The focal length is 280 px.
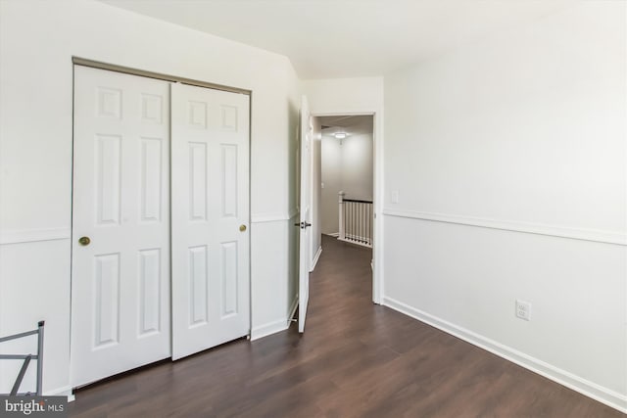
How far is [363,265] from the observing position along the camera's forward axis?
4359mm

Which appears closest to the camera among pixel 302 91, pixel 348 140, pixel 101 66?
pixel 101 66

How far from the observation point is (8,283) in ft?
4.79

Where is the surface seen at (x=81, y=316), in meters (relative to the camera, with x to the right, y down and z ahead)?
(-1.43, 0.67, 1.70)

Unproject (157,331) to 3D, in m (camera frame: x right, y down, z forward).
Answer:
(-1.11, 0.87, 1.95)

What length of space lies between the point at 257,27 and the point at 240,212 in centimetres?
137

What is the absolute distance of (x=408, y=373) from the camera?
73.5 inches

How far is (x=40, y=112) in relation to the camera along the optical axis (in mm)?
1524

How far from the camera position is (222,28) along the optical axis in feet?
6.48

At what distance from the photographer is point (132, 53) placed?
1775mm

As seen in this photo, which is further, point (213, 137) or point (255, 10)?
point (213, 137)

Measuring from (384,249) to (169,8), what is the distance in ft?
8.81

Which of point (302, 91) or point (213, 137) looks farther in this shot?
point (302, 91)

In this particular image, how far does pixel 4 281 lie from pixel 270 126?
1.89m

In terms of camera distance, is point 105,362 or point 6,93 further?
point 105,362

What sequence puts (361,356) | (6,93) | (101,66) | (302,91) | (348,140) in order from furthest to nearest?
(348,140) → (302,91) → (361,356) → (101,66) → (6,93)

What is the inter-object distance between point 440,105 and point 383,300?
2022 mm

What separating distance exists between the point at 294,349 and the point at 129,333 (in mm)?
1157

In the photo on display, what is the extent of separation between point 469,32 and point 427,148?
0.91 meters

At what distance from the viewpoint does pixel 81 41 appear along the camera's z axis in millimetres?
1634

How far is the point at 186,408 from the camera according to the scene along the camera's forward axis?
5.15ft

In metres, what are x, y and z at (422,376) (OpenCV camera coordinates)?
(0.73, 1.12, 1.84)

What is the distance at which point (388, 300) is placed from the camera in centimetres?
295
